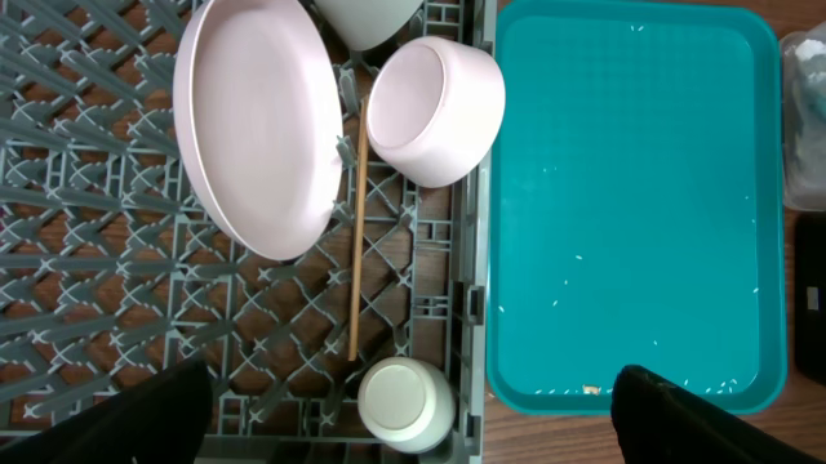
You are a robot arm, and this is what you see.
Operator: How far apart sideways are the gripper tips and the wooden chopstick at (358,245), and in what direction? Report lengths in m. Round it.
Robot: left: 0.05 m
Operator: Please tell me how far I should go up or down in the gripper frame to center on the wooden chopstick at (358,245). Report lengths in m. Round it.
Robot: down: 0.10 m
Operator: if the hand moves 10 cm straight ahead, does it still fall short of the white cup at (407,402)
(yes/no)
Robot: yes
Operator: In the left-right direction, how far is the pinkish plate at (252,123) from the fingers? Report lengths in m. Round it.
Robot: left: 0.11 m
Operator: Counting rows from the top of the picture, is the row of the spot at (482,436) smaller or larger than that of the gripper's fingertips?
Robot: larger
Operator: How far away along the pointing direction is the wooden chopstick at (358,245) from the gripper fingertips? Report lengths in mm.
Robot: 260 mm
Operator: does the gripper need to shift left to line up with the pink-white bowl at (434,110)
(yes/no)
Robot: no
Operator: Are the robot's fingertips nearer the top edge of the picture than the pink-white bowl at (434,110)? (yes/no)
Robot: no
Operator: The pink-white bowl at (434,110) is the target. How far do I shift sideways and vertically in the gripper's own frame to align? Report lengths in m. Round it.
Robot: right: 0.01 m / up: 0.02 m
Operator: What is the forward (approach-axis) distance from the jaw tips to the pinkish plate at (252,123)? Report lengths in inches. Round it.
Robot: 9 in
